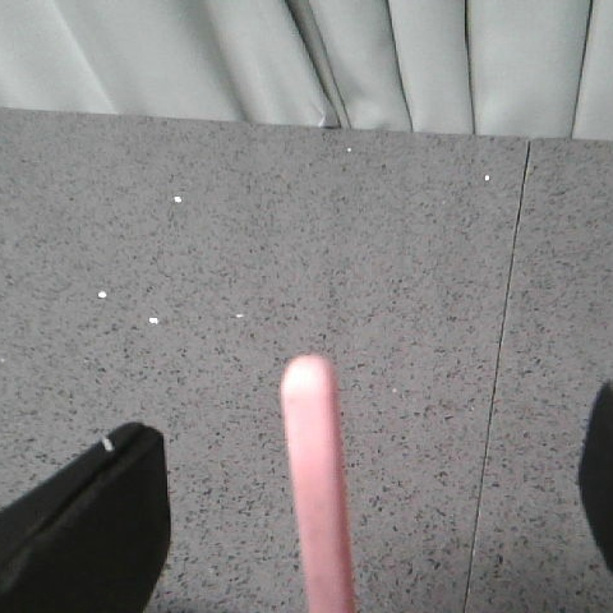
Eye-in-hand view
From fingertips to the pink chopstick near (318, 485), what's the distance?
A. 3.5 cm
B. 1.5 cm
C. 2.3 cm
A
